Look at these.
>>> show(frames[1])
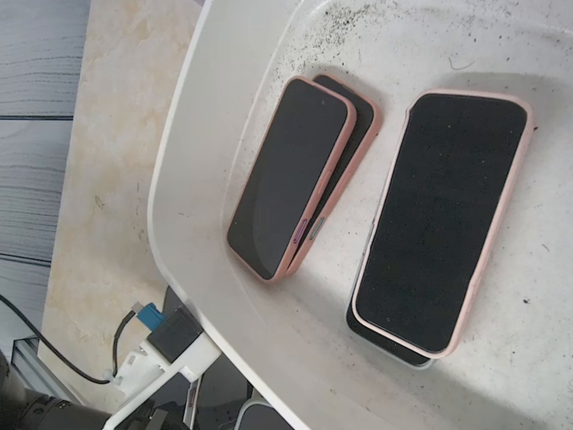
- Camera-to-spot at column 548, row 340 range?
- The depth at the spot at column 548, row 340 is 204 millimeters.
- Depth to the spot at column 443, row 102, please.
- From the look of it, the spot at column 443, row 102 is 245 millimeters from the camera.
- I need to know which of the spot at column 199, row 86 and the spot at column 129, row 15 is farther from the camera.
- In this photo, of the spot at column 199, row 86 and the spot at column 129, row 15, the more distant one is the spot at column 129, row 15.
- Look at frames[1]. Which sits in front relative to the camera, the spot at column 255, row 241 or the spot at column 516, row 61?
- Of the spot at column 255, row 241 and the spot at column 516, row 61, the camera is closer to the spot at column 516, row 61.
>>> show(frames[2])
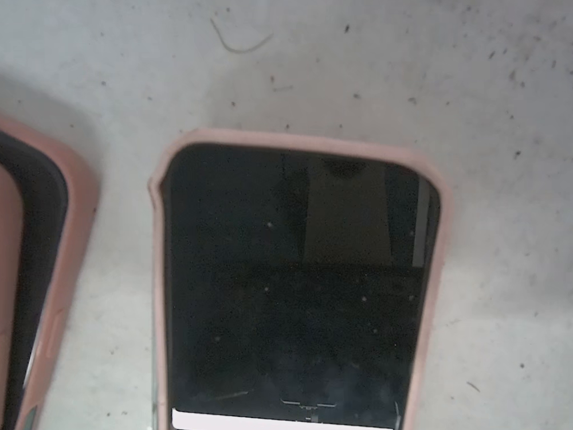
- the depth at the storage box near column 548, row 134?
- Relative to the camera, the storage box near column 548, row 134 sits at a depth of 106 millimeters.
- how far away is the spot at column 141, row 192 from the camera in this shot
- From the lens, the spot at column 141, row 192 is about 126 millimeters away.
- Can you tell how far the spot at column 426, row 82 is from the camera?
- The range from the camera to the spot at column 426, row 82 is 108 millimeters.
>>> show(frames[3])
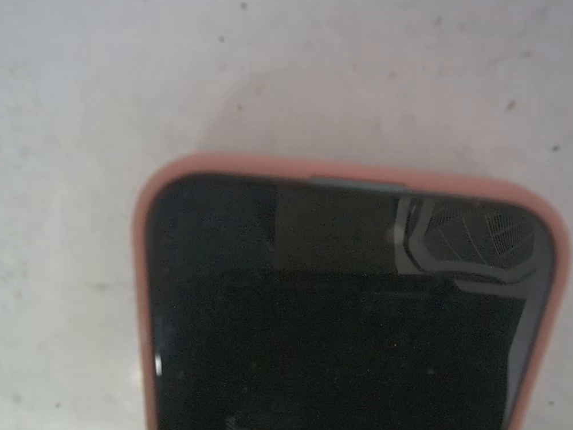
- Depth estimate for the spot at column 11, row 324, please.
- The image puts the spot at column 11, row 324 at a depth of 94 millimeters.
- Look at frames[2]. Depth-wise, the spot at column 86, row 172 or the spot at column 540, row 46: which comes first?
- Between the spot at column 540, row 46 and the spot at column 86, row 172, the nearer to the camera turns out to be the spot at column 540, row 46.
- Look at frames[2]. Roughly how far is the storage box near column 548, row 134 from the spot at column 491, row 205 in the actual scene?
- The spot at column 491, row 205 lies at a distance from the storage box near column 548, row 134 of about 23 millimeters.
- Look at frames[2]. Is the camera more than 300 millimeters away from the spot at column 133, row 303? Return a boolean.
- false
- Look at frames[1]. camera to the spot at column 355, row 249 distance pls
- In camera coordinates, the spot at column 355, row 249 has a depth of 294 millimeters.
